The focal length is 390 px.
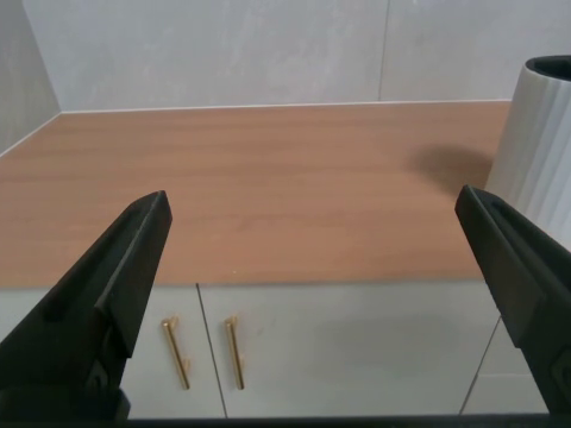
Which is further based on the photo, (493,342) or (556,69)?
(493,342)

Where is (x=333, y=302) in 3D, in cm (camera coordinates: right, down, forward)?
(6.1, 11.2, 48.5)

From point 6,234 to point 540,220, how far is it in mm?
699

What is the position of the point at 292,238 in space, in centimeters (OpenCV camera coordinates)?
(0.9, 3.2, 50.7)

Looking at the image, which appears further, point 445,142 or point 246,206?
point 445,142

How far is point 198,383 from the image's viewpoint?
0.611m

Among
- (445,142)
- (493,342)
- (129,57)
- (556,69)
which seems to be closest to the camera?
(556,69)

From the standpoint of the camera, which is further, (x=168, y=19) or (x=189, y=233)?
(x=168, y=19)

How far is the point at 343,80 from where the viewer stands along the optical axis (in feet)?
3.041

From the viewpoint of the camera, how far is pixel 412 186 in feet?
2.009

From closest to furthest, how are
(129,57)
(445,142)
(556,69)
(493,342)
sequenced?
(556,69)
(493,342)
(445,142)
(129,57)

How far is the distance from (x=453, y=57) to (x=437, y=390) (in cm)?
73.0

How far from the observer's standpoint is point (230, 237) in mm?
512

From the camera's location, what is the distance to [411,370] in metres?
0.592

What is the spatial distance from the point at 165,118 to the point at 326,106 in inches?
15.10

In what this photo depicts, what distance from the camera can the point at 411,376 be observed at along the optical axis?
60.4 centimetres

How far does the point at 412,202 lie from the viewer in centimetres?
57.3

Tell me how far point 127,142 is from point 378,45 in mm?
595

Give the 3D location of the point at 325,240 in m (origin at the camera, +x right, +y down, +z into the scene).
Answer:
(0.052, 0.035, 0.503)

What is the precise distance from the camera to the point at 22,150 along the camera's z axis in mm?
768

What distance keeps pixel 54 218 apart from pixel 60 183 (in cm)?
11.3

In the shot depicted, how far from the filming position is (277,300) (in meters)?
0.479

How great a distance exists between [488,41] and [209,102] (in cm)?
66.9
